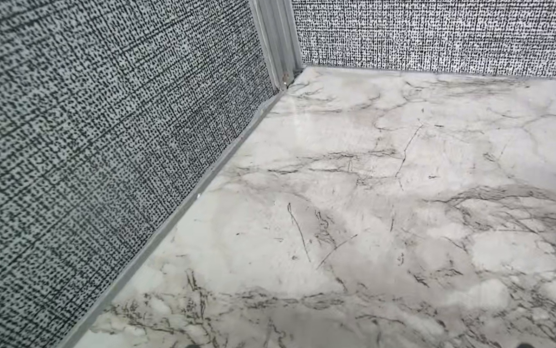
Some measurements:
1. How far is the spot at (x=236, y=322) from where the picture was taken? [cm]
Close to 21 cm.
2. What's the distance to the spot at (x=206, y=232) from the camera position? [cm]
That's 27 cm.
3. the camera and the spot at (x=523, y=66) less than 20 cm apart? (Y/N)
N
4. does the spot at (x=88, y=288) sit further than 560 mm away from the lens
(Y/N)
N
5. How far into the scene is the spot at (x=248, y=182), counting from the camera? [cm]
About 30 cm.
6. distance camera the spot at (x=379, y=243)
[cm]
I'd say 22 cm.
